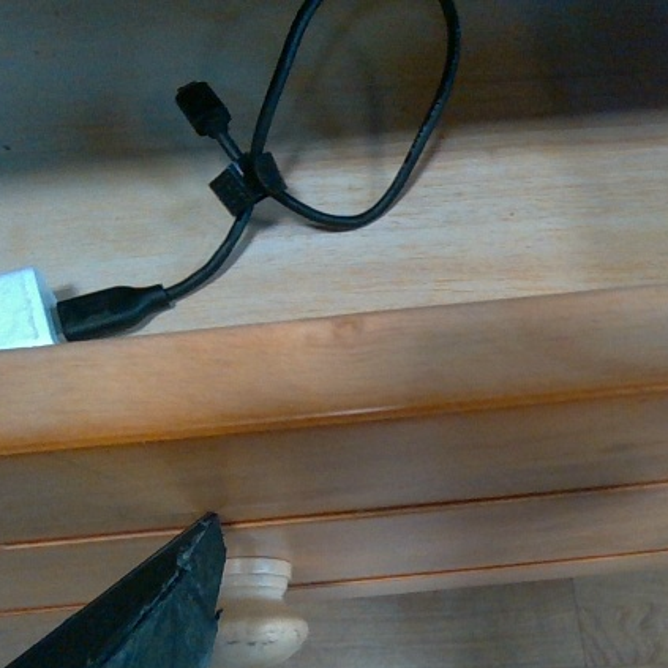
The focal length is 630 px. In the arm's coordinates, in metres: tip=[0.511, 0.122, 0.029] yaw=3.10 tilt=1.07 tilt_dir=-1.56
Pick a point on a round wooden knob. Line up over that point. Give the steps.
Round wooden knob: at (261, 608)
Spot straight below the gripper: (467, 527)
Error right in the image: about -0.041 m
Error up in the image: about -0.008 m
Image right, in the arm's axes = (cos(yaw), sin(yaw)) = (cos(3.10), sin(3.10)) = (-0.999, 0.042)
Image up, in the arm's axes = (-sin(yaw), cos(yaw)) = (-0.042, -0.999)
Move = error right * image right + error up * image up = -0.041 * (-0.999, 0.042) + (-0.008) * (-0.042, -0.999) = (0.041, 0.006) m
New position = tip + move = (0.511, 0.122) + (0.041, 0.006) = (0.552, 0.128) m
Length of the move = sqrt(0.041^2 + 0.006^2) = 0.041 m
Already lined up (within 0.02 m)? 0.041 >= 0.02, so no
